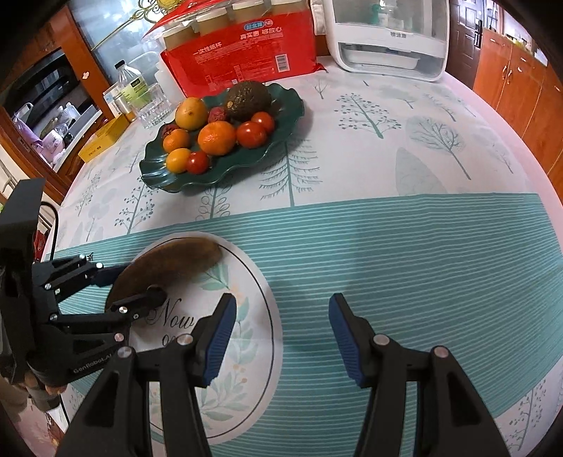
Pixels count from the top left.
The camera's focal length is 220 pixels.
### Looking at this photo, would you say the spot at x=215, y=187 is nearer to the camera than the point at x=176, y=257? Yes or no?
No.

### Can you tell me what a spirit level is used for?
It is used to check whether a surface is perfectly horizontal or vertical.

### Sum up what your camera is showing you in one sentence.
A table with a tree-patterned cloth and a teal striped runner holds a dark green dish of fruit and vegetables and a round white plate, with a black gripper at the left over the plate and my own black fingers at the bottom.

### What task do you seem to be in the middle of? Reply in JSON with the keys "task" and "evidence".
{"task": "moving a piece of food between the dish and the round plate", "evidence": "a black gripper at the left is by a brown rounded item over the plate, and more produce sits in a green dish"}

